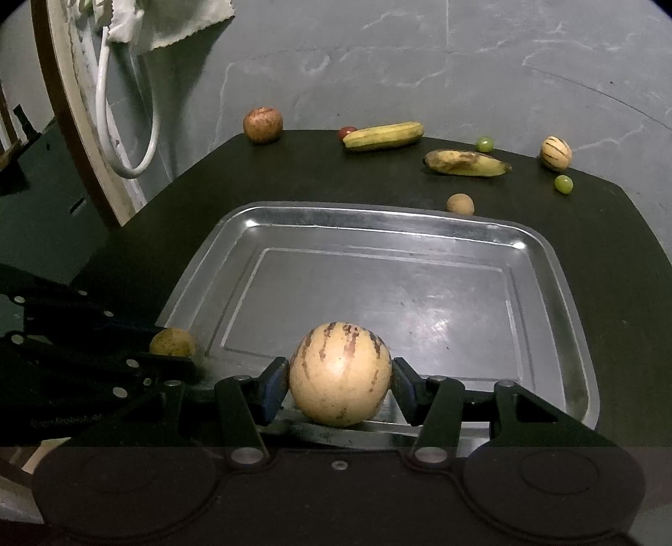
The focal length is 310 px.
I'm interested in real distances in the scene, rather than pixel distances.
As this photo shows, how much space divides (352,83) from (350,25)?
10.0cm

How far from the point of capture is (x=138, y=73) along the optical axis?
17.59 inches

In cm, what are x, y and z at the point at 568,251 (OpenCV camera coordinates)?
(22.3, -3.9, 25.1)

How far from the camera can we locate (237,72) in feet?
1.436

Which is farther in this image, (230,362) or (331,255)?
(331,255)

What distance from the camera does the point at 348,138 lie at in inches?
15.13

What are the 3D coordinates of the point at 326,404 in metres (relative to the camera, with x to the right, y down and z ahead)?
(-0.006, 0.045, 0.121)

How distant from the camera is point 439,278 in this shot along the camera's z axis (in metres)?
0.236

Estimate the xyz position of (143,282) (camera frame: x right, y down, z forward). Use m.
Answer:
(-0.191, -0.009, 0.262)

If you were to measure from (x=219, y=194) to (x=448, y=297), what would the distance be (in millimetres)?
293

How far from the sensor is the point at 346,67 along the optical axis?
15.67 inches

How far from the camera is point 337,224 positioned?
0.932ft

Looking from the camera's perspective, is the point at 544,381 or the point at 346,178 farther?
the point at 346,178

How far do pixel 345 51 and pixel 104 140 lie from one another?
40.7 cm

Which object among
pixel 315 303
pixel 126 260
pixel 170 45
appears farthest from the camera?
pixel 170 45

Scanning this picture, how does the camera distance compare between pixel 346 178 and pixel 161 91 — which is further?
pixel 161 91

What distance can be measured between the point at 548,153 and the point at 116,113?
79.9 cm

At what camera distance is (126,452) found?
0.047 metres

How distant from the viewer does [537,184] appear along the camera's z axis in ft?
1.113

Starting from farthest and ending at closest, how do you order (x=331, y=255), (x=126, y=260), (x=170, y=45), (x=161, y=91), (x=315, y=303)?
(x=161, y=91)
(x=170, y=45)
(x=126, y=260)
(x=331, y=255)
(x=315, y=303)

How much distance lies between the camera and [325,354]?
125 mm

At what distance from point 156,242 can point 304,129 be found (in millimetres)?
330

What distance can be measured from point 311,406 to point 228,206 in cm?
28.3
